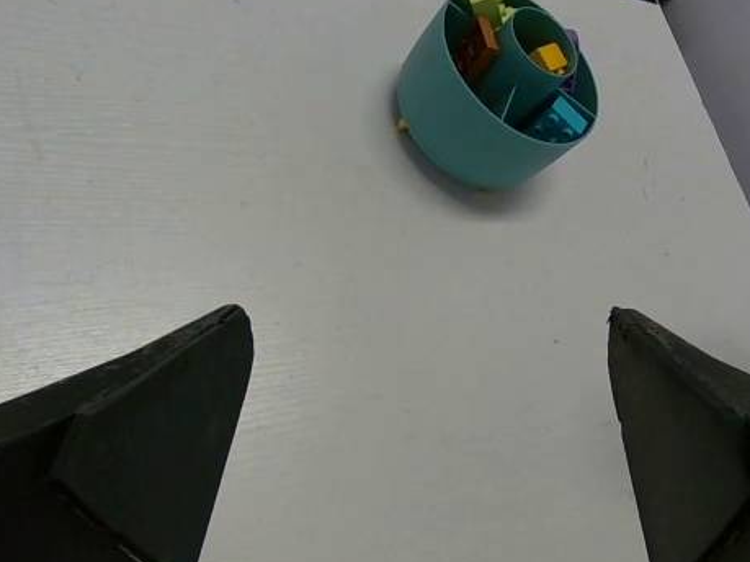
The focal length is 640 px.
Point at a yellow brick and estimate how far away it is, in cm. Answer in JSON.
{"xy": [548, 57], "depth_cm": 47.8}
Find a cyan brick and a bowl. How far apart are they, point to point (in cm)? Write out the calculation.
Cyan brick: pixel (559, 121), depth ≈ 49.7 cm
Bowl: pixel (450, 97), depth ≈ 46.4 cm
Difference in the image plane ≈ 8.5 cm
Depth difference = 49.7 - 46.4 = 3.3 cm
Straight-line distance = √(difference in the image plane² + depth difference²) = √(8.5² + 3.3²) = 9.1 cm
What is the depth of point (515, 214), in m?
0.558
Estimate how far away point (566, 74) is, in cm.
47.4
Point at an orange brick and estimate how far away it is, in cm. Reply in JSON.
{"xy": [477, 46], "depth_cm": 47.1}
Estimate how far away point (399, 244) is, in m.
0.481
